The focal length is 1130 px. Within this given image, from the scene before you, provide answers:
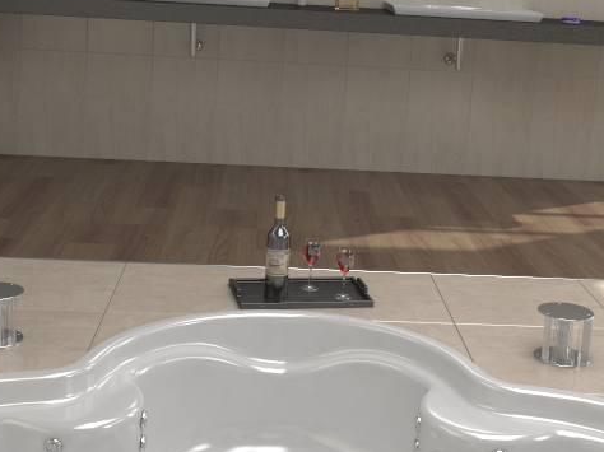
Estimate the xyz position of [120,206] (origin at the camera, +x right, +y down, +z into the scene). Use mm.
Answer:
(-709, -78, 4466)

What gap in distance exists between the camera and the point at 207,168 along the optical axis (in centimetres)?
527

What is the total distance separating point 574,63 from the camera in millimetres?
5323

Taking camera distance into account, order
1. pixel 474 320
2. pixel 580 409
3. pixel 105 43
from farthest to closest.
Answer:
1. pixel 105 43
2. pixel 474 320
3. pixel 580 409

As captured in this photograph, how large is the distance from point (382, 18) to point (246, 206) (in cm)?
100

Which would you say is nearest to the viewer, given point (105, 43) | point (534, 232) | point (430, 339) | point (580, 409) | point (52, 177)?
point (580, 409)

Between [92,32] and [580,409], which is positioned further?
[92,32]

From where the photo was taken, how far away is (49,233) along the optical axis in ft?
13.2

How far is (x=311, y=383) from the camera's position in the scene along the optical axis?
3232 mm

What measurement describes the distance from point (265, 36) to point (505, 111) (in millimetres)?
1203

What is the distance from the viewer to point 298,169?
5.36 m

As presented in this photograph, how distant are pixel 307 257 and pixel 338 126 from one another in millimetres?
1976

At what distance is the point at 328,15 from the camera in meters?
4.74

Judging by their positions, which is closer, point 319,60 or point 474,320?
point 474,320

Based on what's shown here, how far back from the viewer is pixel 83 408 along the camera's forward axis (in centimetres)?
273

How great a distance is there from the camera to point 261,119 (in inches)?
210

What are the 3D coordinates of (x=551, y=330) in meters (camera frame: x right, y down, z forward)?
(0.66, 0.28, 3.02)

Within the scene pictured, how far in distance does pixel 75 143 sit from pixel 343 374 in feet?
8.47

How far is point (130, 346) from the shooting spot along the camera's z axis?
3.01 metres

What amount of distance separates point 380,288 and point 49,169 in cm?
206

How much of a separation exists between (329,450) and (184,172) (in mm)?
2200

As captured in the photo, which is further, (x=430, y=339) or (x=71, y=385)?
(x=430, y=339)

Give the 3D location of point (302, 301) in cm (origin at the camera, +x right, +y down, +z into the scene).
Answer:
(0, 22, 340)
